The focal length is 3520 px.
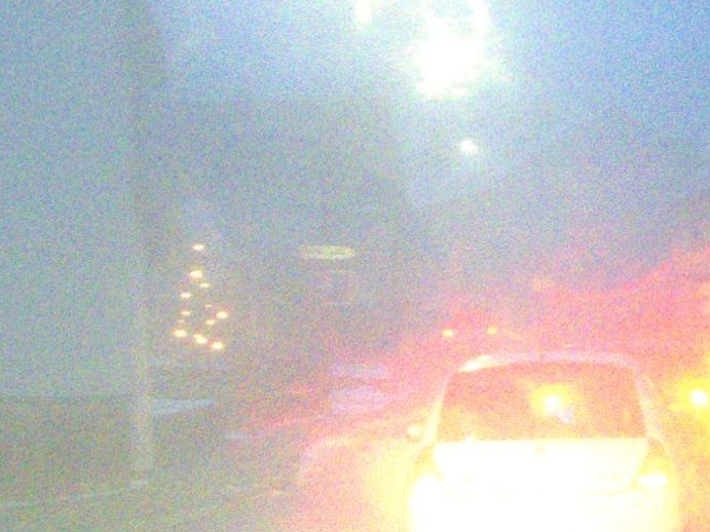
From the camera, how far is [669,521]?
19.1m

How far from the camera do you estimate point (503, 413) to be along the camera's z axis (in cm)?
1926

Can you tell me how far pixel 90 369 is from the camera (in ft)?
110

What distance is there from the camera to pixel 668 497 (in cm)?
1915

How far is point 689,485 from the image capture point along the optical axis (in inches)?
758

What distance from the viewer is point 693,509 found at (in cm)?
1915

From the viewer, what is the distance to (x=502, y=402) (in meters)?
19.2
